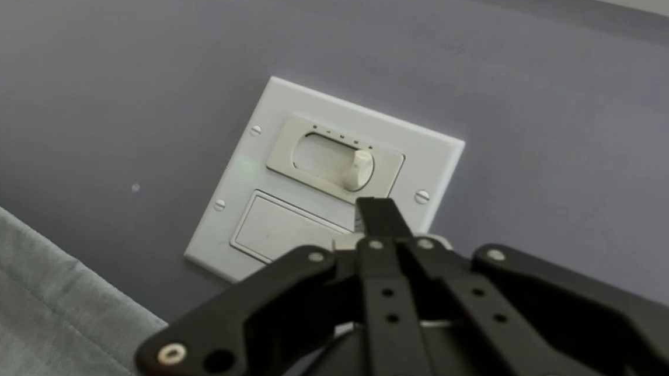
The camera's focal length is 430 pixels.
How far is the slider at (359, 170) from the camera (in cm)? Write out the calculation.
Actual size ~ 2.2 cm
Opposite edges: (351, 191), (368, 151)
Size in pixels = sqrt((368 - 351)**2 + (191 - 151)**2) = 43 px
Depth = focal length * actual size / size in pixels = 430 * 2.2 / 43 = 22.0 cm
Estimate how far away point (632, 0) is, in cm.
20.2
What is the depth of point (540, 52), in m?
0.21
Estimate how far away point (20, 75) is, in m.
0.30
